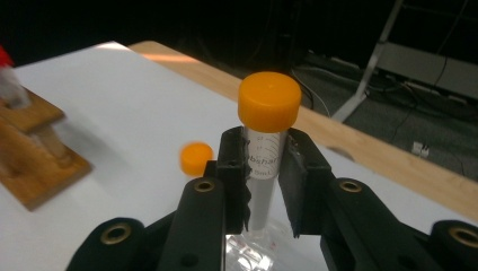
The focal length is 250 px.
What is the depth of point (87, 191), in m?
0.265
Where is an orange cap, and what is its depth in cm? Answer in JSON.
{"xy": [270, 90], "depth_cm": 6.5}
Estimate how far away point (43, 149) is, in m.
0.286
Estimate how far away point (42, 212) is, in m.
0.243
